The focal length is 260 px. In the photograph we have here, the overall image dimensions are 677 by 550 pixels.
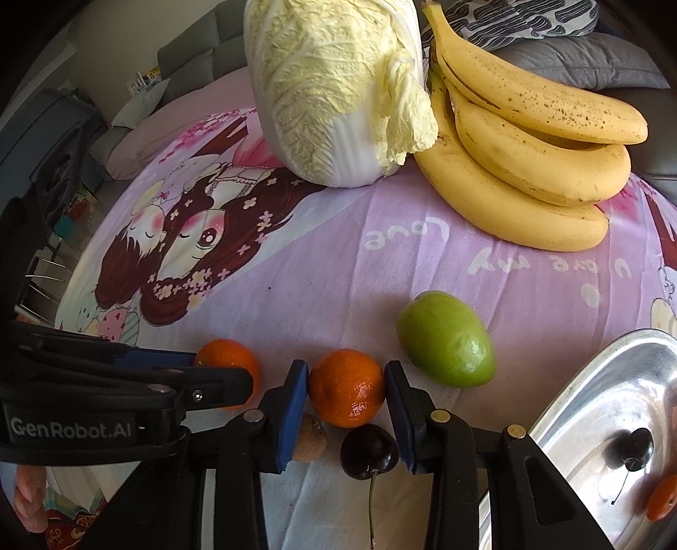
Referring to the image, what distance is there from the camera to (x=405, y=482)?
0.103 m

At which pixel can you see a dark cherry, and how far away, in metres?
(369, 457), 0.101 metres

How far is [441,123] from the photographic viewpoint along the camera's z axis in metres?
0.128

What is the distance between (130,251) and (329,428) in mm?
308

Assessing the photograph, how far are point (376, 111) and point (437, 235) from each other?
84 millimetres

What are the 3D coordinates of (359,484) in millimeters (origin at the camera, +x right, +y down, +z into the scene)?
(8, 94, 108)

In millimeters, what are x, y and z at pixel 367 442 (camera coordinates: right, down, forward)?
(11, 66, 105)

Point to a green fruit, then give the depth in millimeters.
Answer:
(446,345), 102 millimeters

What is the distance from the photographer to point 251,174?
230mm

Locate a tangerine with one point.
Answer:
(662, 497)

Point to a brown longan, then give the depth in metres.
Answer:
[311, 438], 0.110 metres

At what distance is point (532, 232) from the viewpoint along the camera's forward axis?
0.424 feet

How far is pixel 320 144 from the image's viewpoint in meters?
0.136

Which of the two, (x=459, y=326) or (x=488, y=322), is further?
(x=488, y=322)

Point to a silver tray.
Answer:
(571, 431)

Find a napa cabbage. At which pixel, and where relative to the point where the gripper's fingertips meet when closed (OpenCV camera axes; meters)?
(334,89), offset (-0.006, -0.137, -0.034)

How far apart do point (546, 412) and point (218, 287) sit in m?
0.214

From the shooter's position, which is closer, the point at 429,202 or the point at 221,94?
the point at 429,202

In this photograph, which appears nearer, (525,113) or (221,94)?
(525,113)

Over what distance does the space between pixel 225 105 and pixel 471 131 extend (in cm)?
68.0

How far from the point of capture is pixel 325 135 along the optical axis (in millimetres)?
128

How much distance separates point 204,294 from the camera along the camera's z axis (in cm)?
18.1

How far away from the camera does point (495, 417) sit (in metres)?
0.105
